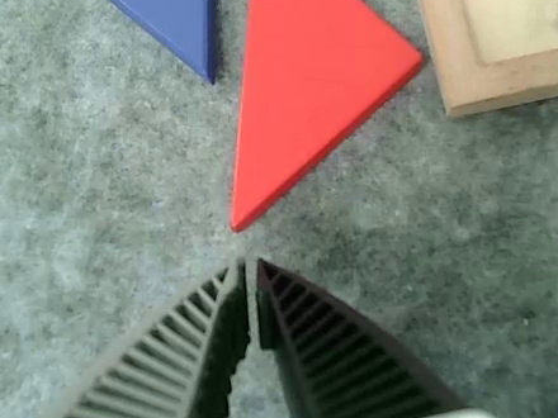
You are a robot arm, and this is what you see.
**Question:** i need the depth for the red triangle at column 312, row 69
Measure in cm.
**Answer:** Roughly 15.3 cm

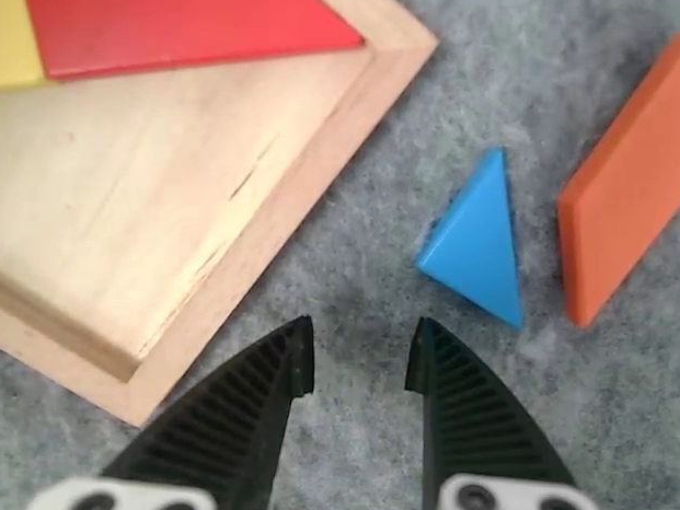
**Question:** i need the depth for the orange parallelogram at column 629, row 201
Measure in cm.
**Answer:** Roughly 12.0 cm

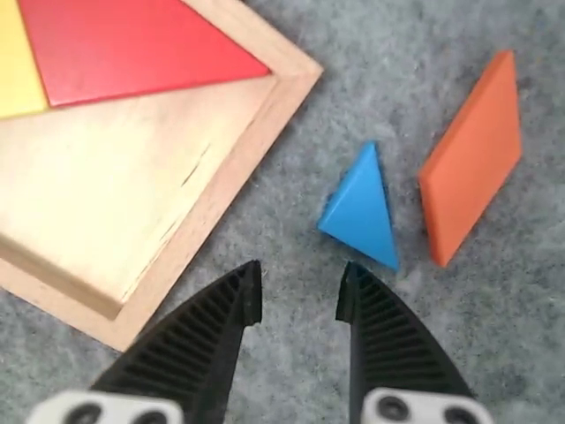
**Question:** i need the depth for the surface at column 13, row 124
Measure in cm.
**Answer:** Roughly 12.9 cm

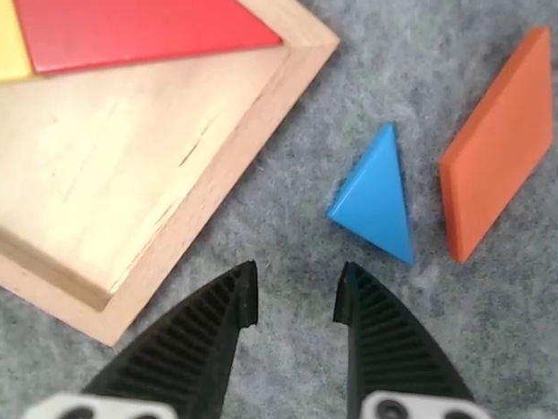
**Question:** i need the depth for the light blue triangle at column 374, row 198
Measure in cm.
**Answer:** Roughly 12.7 cm

